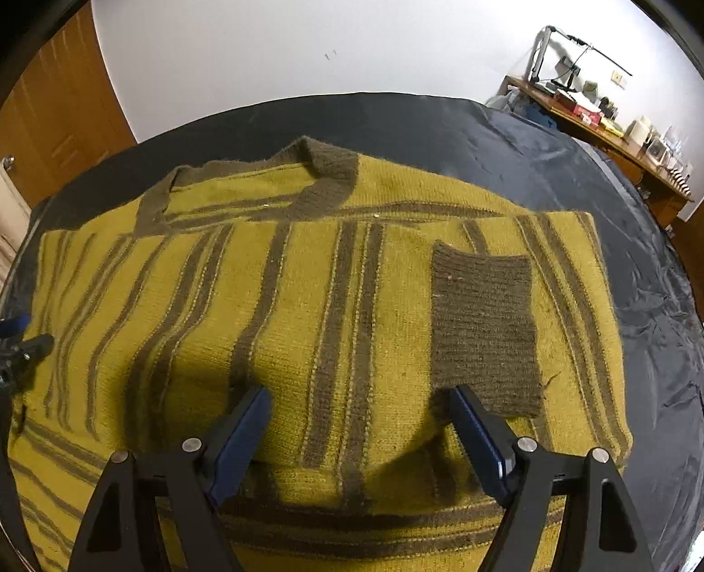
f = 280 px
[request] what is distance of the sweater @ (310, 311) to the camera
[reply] 5.1 inches, roughly.
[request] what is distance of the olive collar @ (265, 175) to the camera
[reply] 8.6 inches, roughly.
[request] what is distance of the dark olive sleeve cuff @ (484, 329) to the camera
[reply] 4.9 inches, roughly.
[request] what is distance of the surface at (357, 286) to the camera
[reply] 5.4 inches, roughly.
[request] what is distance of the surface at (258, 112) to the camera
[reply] 12.2 inches, roughly.
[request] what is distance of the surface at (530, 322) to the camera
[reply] 5.0 inches, roughly.
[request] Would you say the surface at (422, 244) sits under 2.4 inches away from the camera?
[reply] No.
